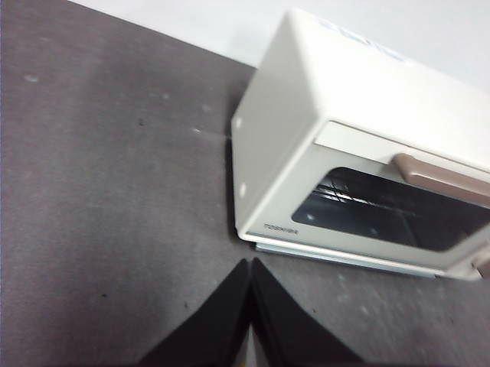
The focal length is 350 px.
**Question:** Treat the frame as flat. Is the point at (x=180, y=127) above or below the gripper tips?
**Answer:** above

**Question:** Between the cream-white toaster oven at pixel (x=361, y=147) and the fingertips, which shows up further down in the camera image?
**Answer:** the fingertips

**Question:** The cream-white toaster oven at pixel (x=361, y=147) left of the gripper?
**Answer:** no

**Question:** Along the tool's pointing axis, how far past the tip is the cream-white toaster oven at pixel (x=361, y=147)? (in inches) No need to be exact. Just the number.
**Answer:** 7

